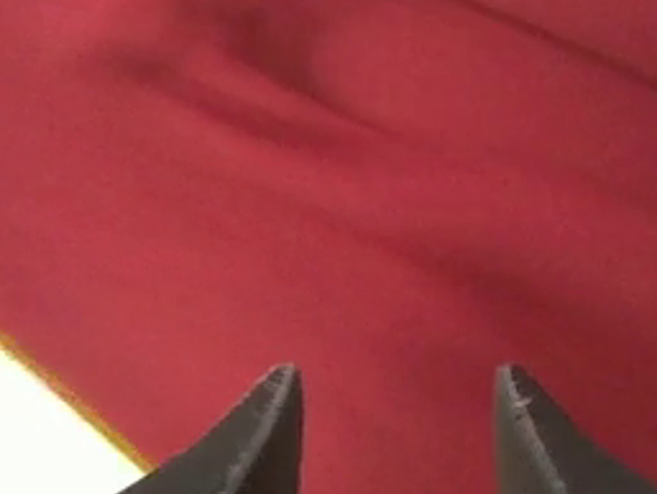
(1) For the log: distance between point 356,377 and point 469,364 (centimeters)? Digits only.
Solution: 2.5
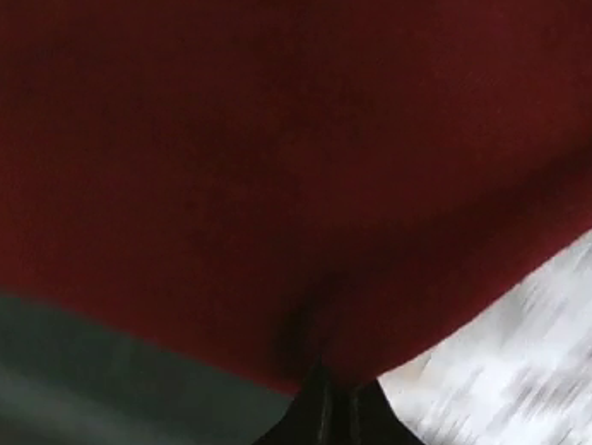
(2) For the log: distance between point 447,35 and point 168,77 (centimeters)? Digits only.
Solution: 4.9
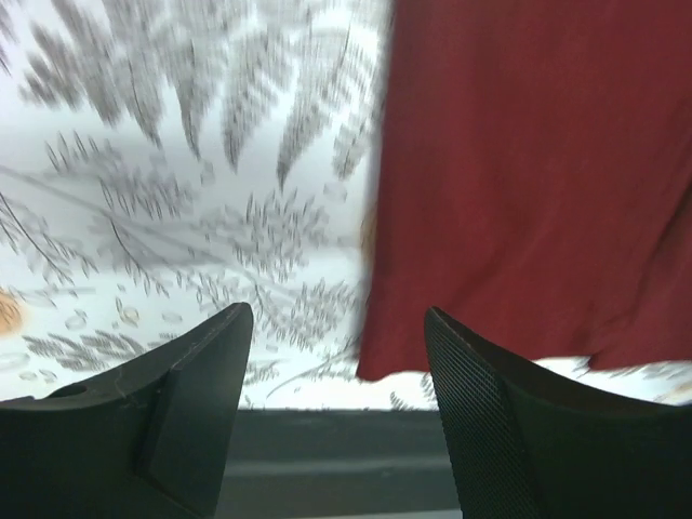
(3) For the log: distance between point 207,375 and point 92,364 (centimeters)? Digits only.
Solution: 12.4
